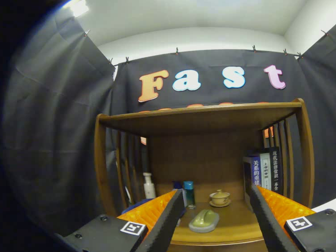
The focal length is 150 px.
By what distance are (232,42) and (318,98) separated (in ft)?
4.700

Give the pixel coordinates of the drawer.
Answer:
(213, 251)

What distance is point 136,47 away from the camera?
6.392ft

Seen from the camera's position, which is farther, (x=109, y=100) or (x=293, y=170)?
(x=109, y=100)

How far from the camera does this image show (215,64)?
1265 mm

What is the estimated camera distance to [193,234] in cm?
32.1

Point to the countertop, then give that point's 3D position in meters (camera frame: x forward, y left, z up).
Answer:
[233, 226], at (0.327, -0.172, -0.367)

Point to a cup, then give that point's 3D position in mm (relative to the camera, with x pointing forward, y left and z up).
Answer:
(220, 197), at (510, -193, -339)

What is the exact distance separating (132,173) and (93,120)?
893 mm

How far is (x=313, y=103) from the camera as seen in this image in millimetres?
908

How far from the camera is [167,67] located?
1362 mm

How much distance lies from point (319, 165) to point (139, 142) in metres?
1.450

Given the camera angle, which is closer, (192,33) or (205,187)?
(205,187)

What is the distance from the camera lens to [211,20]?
5.711 feet

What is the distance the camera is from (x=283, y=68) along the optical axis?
3.622 feet

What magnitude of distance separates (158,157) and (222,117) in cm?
44.9

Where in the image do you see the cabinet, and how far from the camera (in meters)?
(201, 118), 0.404 meters

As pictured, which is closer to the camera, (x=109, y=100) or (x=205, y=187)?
(x=205, y=187)

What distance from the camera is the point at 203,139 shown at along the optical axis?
0.685 m

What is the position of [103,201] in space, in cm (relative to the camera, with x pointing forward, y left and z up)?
(36.7, 22.5, -25.0)

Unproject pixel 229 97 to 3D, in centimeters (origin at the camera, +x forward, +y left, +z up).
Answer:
(111.8, -49.3, 28.0)
